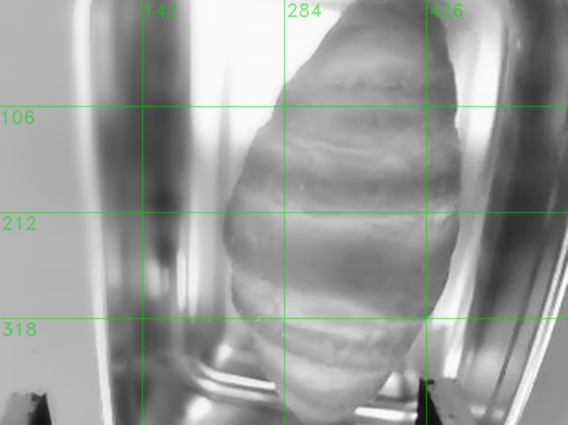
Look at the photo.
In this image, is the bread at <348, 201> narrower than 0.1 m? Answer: yes
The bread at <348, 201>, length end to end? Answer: My estimate is 0.114 m.
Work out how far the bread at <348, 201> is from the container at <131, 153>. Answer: 0.063 m
